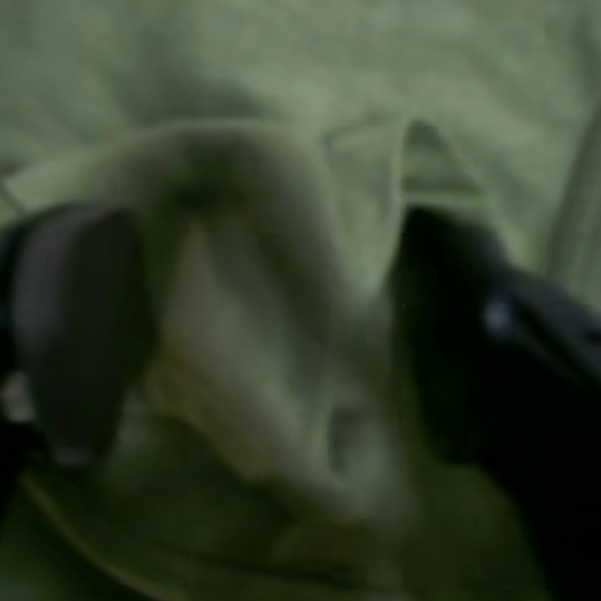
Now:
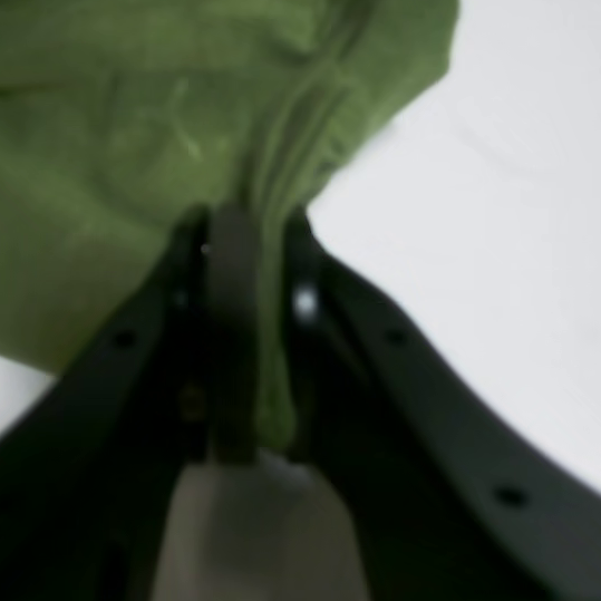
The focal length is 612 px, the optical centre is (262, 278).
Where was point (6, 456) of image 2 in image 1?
on the gripper
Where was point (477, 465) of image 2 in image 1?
on the gripper
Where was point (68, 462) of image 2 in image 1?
on the gripper
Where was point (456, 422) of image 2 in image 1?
on the gripper
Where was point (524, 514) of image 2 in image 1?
on the gripper
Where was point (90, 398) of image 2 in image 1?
on the gripper
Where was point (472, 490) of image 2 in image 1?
on the gripper
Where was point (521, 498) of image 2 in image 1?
on the gripper
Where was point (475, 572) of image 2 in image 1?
on the gripper
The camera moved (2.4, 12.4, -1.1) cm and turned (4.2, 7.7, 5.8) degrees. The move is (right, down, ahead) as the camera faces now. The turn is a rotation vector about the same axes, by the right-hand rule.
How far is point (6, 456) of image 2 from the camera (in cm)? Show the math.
Same point in image 1: it moves with the camera, so can't triangulate
Depth by eye ~ 6.4 cm
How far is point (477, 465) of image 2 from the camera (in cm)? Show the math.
Same point in image 1: it moves with the camera, so can't triangulate
Depth by eye ~ 6.1 cm
